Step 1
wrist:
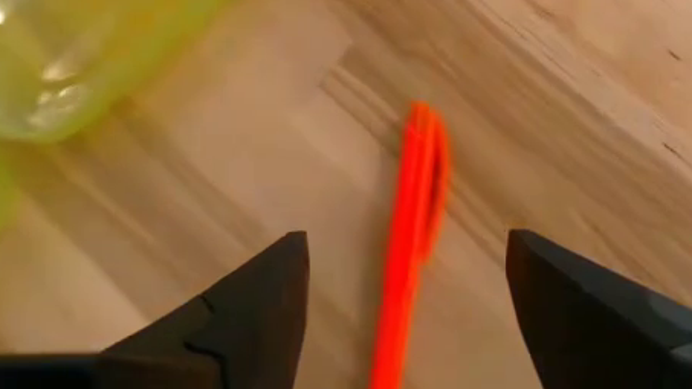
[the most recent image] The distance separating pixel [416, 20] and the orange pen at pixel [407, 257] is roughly 8.6 cm.
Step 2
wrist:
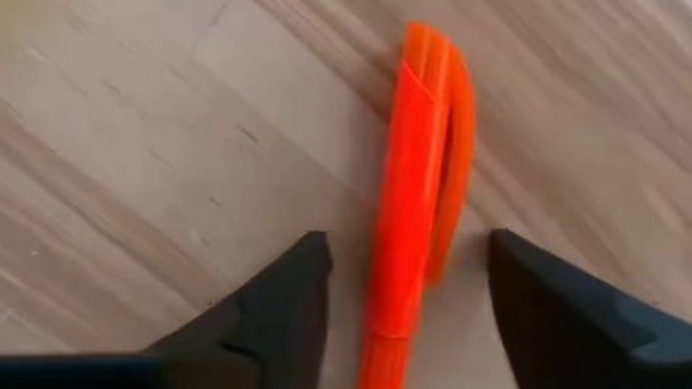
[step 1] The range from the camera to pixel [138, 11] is 19.2 cm.
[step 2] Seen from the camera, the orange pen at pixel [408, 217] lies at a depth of 9.3 cm.
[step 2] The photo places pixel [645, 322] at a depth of 6.4 cm.
